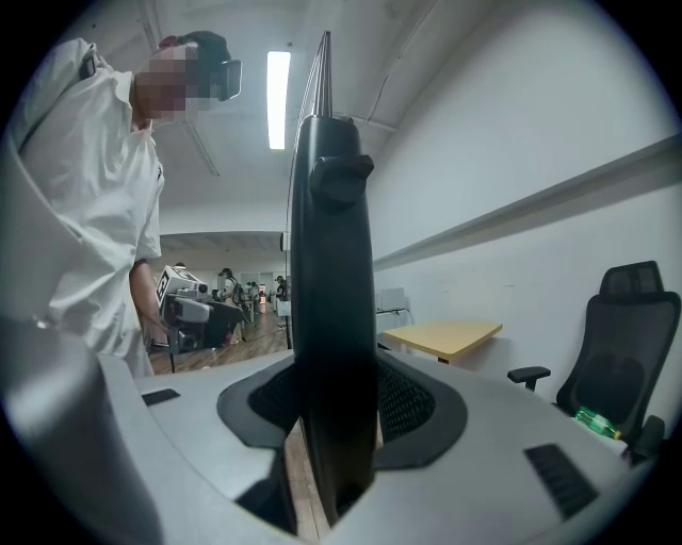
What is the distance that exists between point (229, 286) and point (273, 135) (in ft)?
10.732

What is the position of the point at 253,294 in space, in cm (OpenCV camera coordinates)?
(-277.4, 73.0, 459.2)

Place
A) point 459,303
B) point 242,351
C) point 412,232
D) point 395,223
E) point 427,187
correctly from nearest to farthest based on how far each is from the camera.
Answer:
point 459,303, point 427,187, point 412,232, point 395,223, point 242,351

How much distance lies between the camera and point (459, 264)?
1.261 metres

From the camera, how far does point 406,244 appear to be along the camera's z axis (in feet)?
6.226

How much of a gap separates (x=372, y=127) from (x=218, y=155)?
8.723 ft

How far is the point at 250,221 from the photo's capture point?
9.141ft

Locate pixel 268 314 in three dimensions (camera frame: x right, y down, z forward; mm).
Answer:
(-2600, 1531, 5222)

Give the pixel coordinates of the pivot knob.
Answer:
(342,176)

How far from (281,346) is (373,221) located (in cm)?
296.6

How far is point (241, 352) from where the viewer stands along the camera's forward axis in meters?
2.364

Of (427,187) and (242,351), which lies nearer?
(427,187)

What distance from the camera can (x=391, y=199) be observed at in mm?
2142

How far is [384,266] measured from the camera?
2.570 m

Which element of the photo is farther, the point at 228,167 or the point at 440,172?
the point at 228,167

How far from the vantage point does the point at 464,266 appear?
122.0 cm

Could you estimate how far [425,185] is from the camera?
149.9cm

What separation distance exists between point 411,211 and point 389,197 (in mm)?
580
